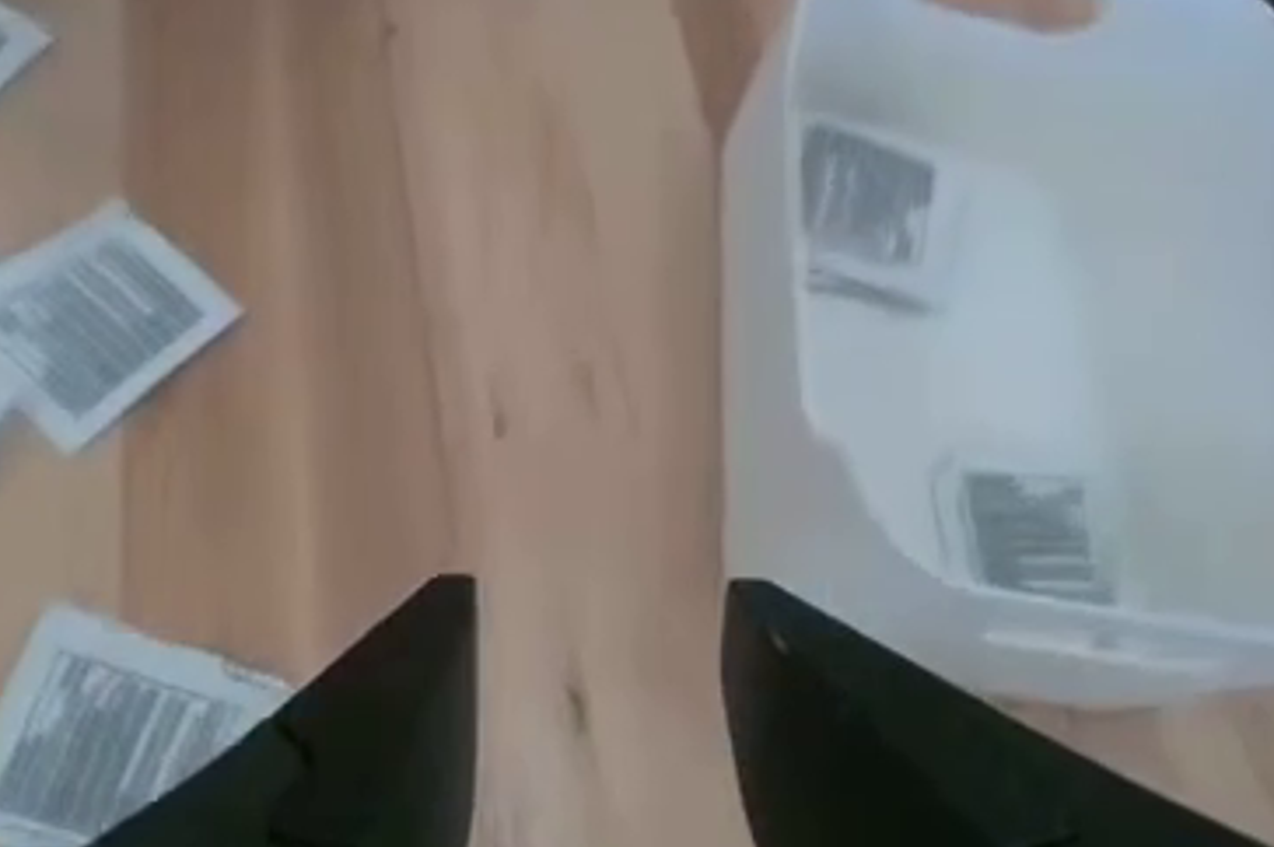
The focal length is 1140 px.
Q1. Teleop here, how wide is the square white packet seen at (85, 320) so I can set the jaws (m)?
A1. Approx. 0.054 metres.

